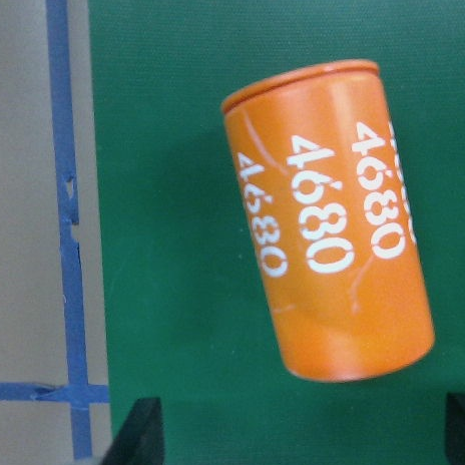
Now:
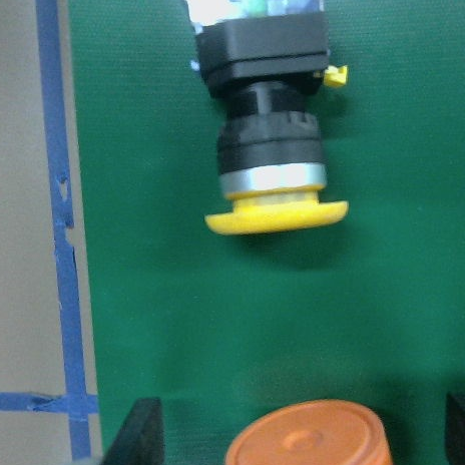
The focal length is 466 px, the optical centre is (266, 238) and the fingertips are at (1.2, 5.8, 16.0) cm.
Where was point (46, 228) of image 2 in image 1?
[52, 225]
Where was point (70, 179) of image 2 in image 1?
[77, 178]
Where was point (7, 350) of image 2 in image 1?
[11, 341]
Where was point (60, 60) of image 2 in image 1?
[69, 63]
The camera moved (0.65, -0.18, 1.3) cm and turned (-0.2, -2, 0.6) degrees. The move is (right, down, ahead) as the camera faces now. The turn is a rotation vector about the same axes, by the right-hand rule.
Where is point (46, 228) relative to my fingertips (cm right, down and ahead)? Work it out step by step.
Same point in image 1: (52, 225)
Lens distortion: small
Corrected for the turn = (52, 225) rotated by (0.2, 2, -0.6) degrees = (71, 226)
Parallax in x = 71 - 46 = 25 px
Pixels from centre = 71 - 266 = -195 px
Depth = (focal length × move right - pixels from centre × move ahead) / parallax = (466 × 0.65 - (-195) × 1.3) / 25 = (302.9 - (-253.5)) / 25 = 556.4 / 25 = 22.3 cm
Right of the camera = (x - centre x) × depth / focal length = (46 - 266) × 22.3 / 466 = -10.5 cm
Down from the camera = (y - centre y) × depth / focal length = (228 - 238) × 22.3 / 466 = -0.5 cm
Offset = (right, down, depth) - fingertips = (-10.5, -0.5, 22.3) - (1.2, 5.8, 16.0) = (-11.7, -6.3, 6.3) cm
Between the fingers? no
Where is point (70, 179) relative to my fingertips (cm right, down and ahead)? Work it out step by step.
Same point in image 1: (77, 178)
Lens distortion: small
Corrected for the turn = (77, 178) rotated by (0.2, 2, -0.6) degrees = (95, 179)
Parallax in x = 95 - 70 = 25 px
Pixels from centre = 95 - 266 = -171 px
Depth = (focal length × move right - pixels from centre × move ahead) / parallax = (466 × 0.65 - (-171) × 1.3) / 25 = (302.9 - (-222.3)) / 25 = 525.2 / 25 = 21.0 cm
Right of the camera = (x - centre x) × depth / focal length = (70 - 266) × 21.0 / 466 = -8.8 cm
Down from the camera = (y - centre y) × depth / focal length = (179 - 238) × 21.0 / 466 = -2.7 cm
Offset = (right, down, depth) - fingertips = (-8.8, -2.7, 21.0) - (1.2, 5.8, 16.0) = (-10.0, -8.5, 5.0) cm
Between the fingers? no
